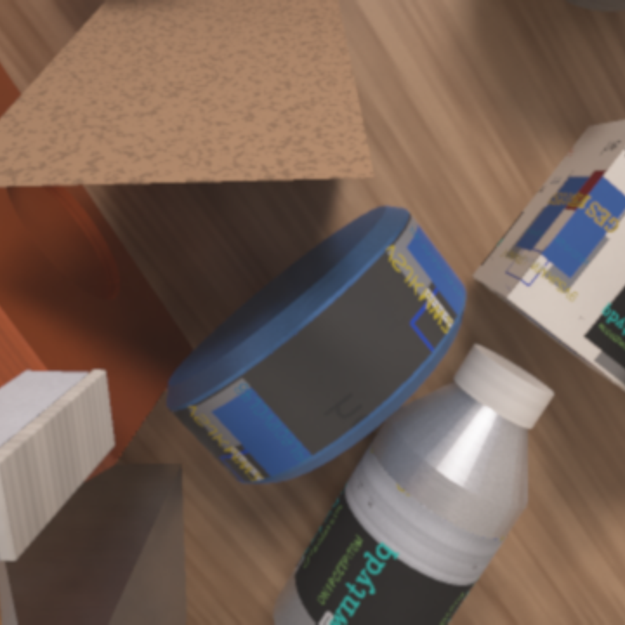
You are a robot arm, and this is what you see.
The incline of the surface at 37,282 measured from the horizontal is 90°.
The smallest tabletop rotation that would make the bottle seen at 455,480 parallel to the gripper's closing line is 61°.
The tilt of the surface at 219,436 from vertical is 47°.
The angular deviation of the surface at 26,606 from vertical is 0°.
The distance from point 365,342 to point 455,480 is 0.066 metres.
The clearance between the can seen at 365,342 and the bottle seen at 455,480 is 0.021 metres.
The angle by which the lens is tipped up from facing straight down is 12°.
